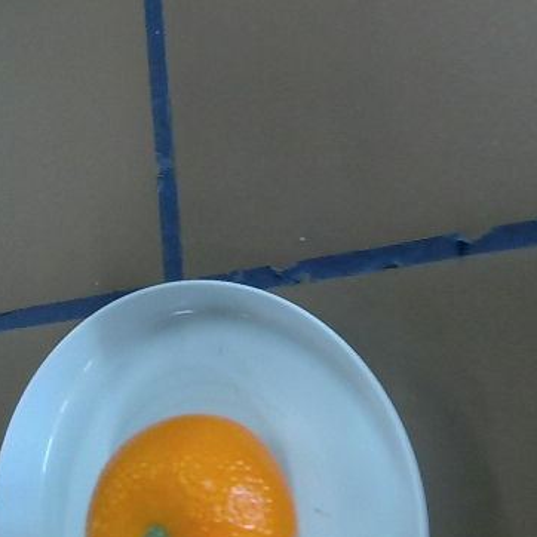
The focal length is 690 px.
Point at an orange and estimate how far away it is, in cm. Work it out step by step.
Position in the image: (192, 499)
Endpoints: (92, 498), (292, 498)
Span in the image = 292 - 92 = 200 px
Physical span ~ 7.5 cm
Distance = focal length * physical span / span in the image = 690 * 7.5 / 200 = 25.9 cm
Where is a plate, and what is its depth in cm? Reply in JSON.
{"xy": [291, 359], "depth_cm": 27.8}
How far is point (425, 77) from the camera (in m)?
0.289
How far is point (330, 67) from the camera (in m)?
0.306
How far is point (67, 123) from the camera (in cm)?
35.1
